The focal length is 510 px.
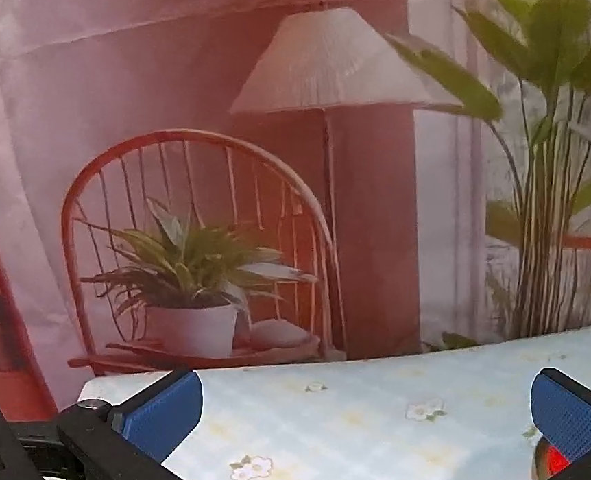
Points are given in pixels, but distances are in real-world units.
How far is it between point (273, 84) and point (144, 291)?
33.3cm

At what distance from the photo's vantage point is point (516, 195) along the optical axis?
60.0cm

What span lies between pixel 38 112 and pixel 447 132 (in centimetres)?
52.0

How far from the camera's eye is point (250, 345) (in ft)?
2.331

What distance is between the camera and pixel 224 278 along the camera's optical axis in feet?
2.224

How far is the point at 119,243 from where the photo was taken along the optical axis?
2.206ft

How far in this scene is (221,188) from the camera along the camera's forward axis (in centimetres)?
63.5

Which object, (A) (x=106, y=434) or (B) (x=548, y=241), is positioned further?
(B) (x=548, y=241)

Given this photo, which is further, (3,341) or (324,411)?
(3,341)

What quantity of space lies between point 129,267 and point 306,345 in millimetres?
269

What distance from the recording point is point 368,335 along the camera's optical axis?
69.5 cm

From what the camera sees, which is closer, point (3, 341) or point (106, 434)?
point (106, 434)

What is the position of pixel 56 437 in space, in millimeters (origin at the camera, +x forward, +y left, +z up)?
(87, 48, -38)

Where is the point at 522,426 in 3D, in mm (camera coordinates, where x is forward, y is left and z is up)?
(461, -227, -192)

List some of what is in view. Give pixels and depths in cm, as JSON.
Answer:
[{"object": "floral-clothed bench", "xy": [375, 426], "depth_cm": 50.7}]

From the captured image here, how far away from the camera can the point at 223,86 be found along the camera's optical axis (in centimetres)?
58.3

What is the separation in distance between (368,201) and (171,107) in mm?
268

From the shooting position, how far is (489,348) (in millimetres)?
614
